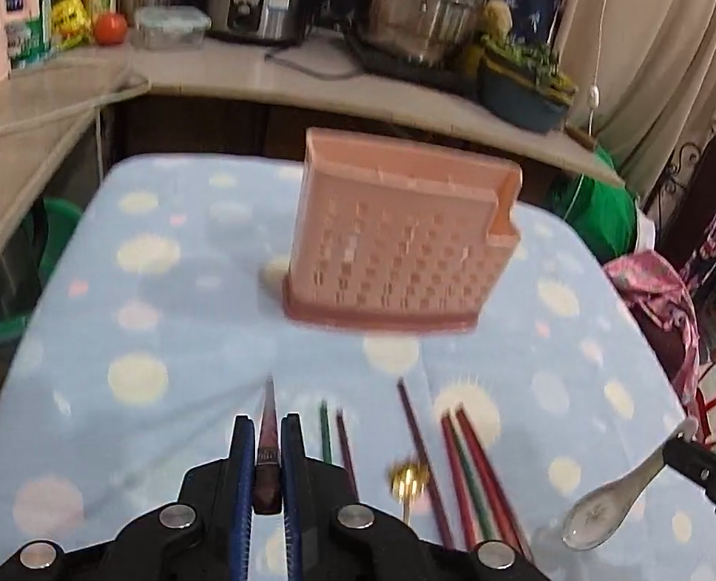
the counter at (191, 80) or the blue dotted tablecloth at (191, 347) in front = blue dotted tablecloth
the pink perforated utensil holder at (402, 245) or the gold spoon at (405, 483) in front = gold spoon
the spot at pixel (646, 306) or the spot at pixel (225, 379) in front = spot at pixel (225, 379)
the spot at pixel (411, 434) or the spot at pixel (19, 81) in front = spot at pixel (411, 434)
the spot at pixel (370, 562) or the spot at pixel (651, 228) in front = spot at pixel (370, 562)
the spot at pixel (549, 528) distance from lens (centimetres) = 29
